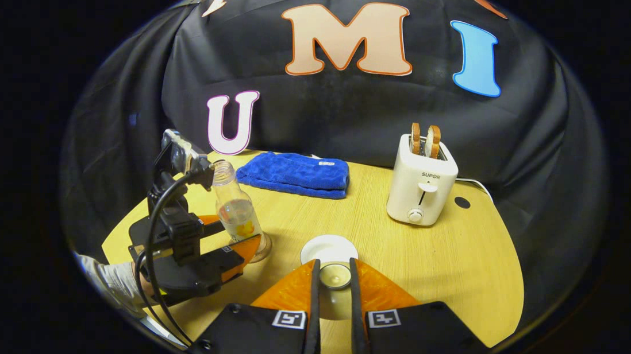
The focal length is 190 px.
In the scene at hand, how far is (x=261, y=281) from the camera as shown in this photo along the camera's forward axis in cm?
26.5

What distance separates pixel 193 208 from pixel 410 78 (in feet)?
2.598

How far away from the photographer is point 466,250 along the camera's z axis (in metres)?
0.270

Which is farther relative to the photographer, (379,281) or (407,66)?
(407,66)

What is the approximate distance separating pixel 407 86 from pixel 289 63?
376 millimetres

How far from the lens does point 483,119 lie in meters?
0.353

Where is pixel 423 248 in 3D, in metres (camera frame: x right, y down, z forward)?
(0.218, 0.167, 0.304)

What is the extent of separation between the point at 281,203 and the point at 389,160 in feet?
1.305

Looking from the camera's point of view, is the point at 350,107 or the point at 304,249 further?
the point at 350,107

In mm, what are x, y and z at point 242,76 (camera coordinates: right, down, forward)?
(-310, -467, 610)

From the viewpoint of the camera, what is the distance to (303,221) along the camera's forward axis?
16.17 inches

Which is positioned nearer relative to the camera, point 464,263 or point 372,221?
point 464,263

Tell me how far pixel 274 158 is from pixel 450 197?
601 mm

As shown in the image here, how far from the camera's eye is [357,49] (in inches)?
16.06

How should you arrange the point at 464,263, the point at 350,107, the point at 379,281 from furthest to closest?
the point at 350,107, the point at 464,263, the point at 379,281

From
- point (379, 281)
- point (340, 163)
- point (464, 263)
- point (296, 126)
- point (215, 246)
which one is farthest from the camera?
point (296, 126)

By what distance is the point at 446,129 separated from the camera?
445 millimetres

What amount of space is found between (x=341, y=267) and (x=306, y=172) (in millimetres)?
440

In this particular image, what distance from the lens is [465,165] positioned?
1.495ft

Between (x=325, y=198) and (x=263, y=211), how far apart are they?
167 mm

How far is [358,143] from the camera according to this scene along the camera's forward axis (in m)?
0.621

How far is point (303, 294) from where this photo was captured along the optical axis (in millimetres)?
93

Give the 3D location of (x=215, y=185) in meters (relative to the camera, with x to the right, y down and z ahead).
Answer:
(-0.138, 0.011, 0.228)
